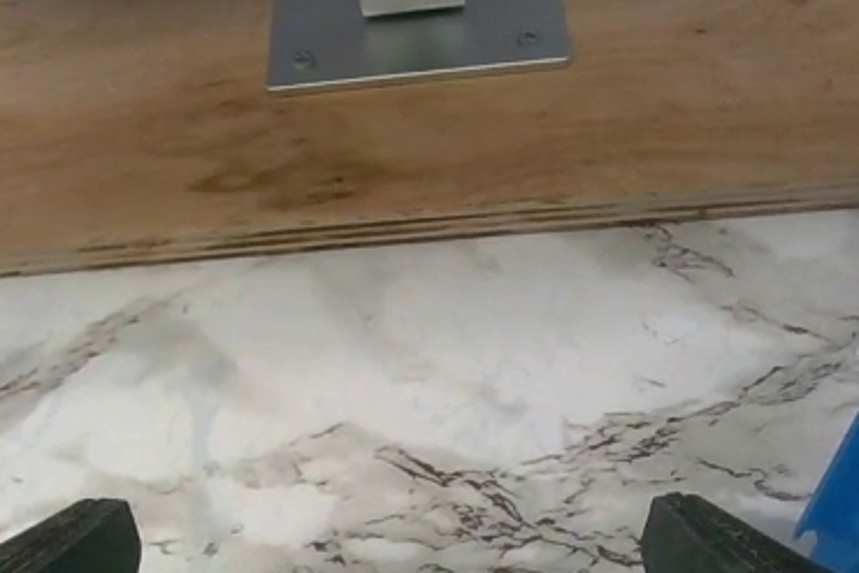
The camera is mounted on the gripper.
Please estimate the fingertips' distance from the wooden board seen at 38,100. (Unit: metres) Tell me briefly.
Distance from the fingertips to the wooden board: 0.239 m.

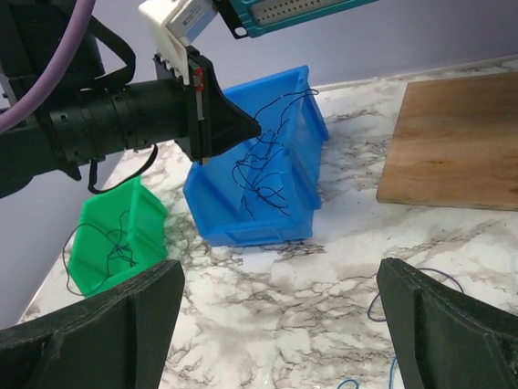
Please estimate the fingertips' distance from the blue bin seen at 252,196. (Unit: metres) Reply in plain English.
Distance from the fingertips to the blue bin seen at 252,196: 0.421 m.

